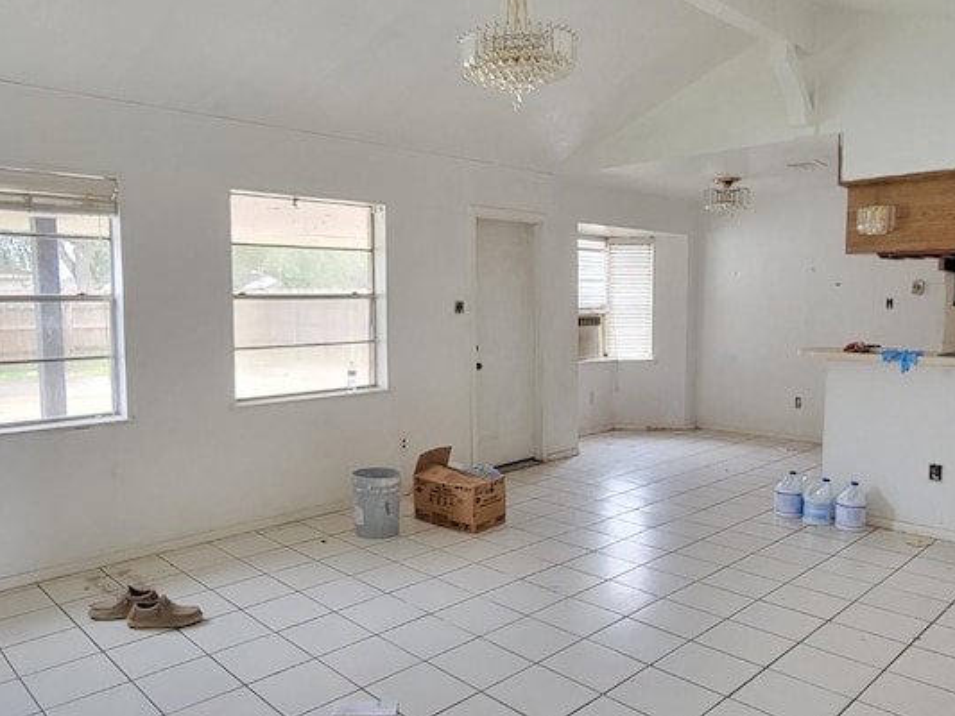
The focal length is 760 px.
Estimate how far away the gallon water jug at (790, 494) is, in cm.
506.2
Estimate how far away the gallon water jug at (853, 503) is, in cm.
478.1
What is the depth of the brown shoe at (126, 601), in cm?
357.5
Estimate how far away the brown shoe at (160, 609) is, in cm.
346.3
